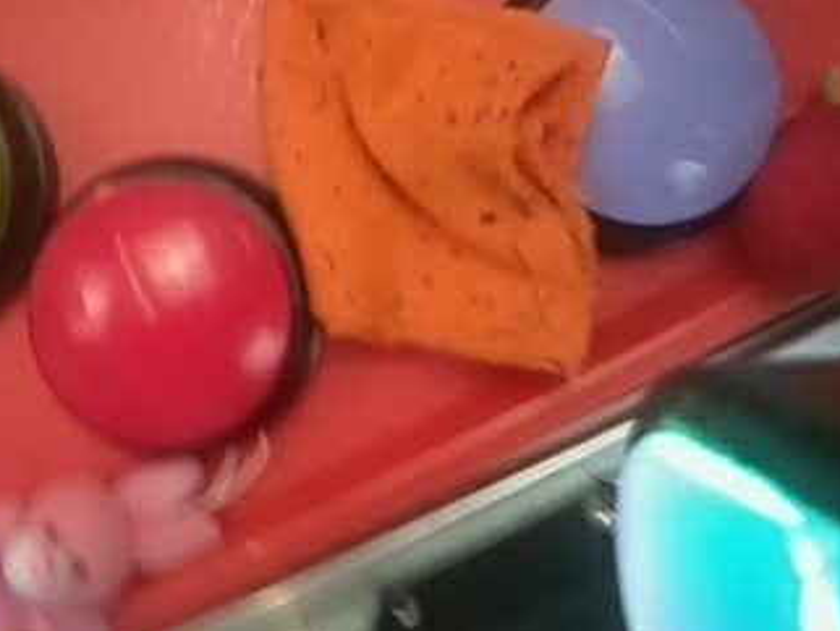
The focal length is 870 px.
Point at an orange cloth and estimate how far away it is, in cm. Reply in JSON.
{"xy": [422, 119], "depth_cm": 22.9}
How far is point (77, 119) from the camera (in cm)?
27.2
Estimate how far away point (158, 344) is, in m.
0.239
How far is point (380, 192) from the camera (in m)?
0.249
